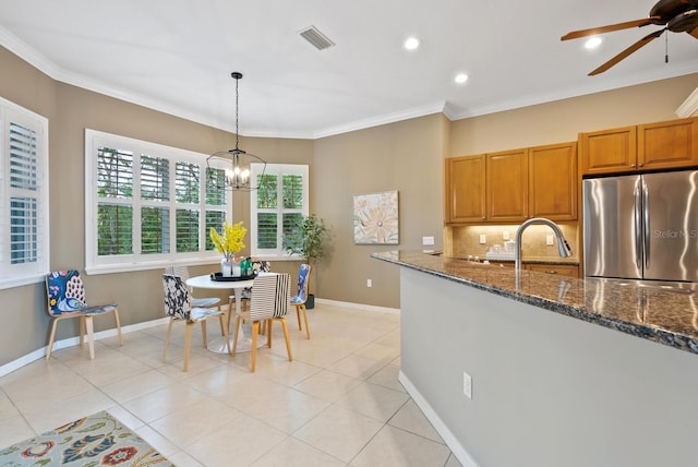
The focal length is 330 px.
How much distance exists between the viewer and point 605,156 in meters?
3.64

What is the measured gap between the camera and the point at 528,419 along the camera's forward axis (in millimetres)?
1260

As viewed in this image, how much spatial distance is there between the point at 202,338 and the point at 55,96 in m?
3.09

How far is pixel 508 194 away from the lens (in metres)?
4.34

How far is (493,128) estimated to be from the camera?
15.6 feet

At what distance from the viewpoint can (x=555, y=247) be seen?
434 centimetres

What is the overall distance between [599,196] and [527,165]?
2.98 feet

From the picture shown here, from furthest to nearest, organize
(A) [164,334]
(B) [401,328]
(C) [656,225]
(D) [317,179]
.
(D) [317,179] > (A) [164,334] > (C) [656,225] > (B) [401,328]

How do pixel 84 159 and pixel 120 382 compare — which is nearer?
pixel 120 382

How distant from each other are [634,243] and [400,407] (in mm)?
2945

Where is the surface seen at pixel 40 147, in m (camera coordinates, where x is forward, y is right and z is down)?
(3.39, -3.13, -0.87)

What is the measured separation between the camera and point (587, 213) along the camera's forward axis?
11.9 ft

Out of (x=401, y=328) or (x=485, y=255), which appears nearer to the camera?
(x=401, y=328)

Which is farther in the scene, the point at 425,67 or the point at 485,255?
the point at 485,255

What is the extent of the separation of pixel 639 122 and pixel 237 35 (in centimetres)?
447

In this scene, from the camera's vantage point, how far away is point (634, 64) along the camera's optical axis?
11.8 ft

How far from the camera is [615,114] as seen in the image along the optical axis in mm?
3984

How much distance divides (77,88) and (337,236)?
150 inches

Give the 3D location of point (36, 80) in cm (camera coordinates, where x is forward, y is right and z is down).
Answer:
(335, -314, -154)

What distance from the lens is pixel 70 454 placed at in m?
1.90

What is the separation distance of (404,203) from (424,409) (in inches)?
126

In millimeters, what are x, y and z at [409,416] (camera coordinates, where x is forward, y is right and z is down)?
(2225, 404, 1219)

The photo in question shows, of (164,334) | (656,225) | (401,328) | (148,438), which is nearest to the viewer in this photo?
(148,438)
